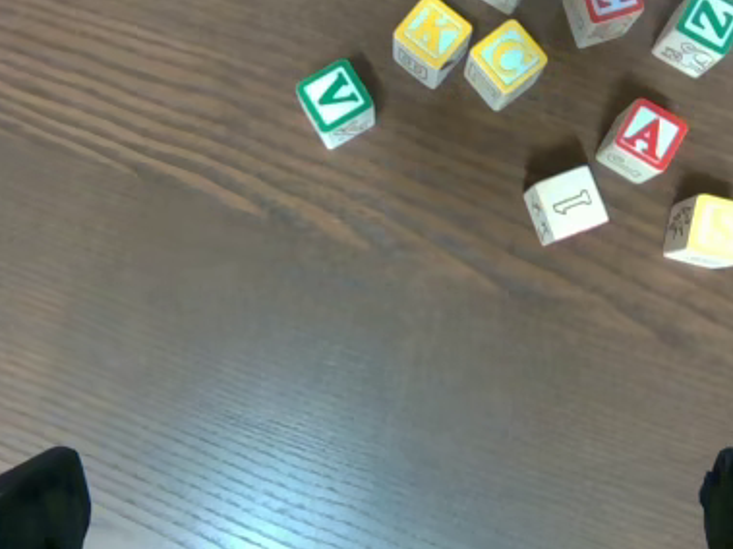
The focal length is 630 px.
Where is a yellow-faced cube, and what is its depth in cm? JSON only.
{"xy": [434, 31], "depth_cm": 32.0}
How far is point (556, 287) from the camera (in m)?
0.338
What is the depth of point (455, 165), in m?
0.344
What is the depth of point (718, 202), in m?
0.311
